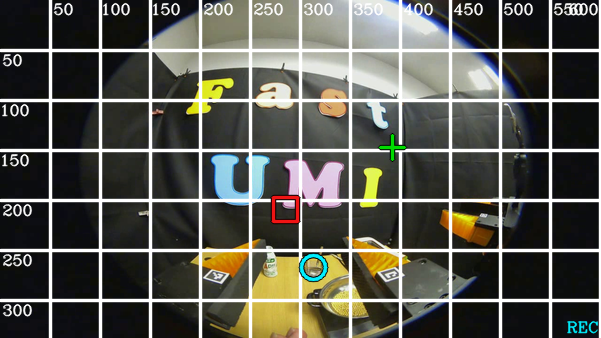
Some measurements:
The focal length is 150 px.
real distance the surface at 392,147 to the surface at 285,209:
94.8 centimeters
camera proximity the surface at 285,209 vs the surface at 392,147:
the surface at 285,209
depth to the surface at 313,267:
51.5 centimeters
